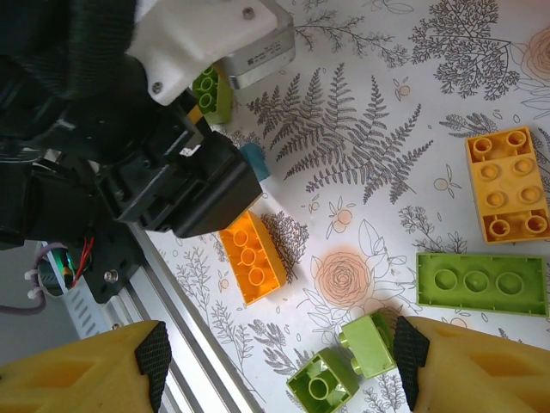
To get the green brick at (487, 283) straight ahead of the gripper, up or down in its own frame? Move down.
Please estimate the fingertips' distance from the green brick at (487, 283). It measures 151mm.
